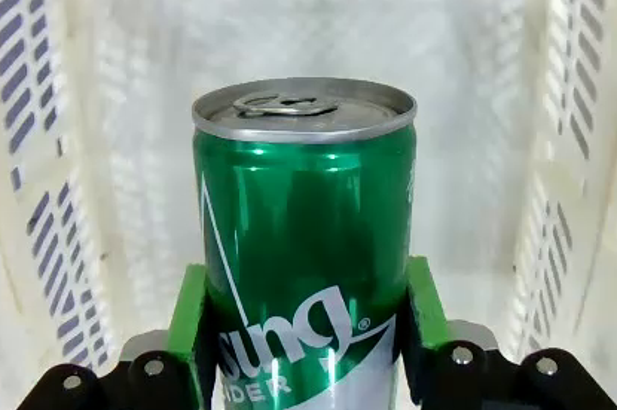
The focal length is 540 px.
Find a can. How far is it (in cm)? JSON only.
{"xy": [302, 158], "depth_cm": 10.5}
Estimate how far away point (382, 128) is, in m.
0.109
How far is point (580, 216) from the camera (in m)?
0.204
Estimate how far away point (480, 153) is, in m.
0.260
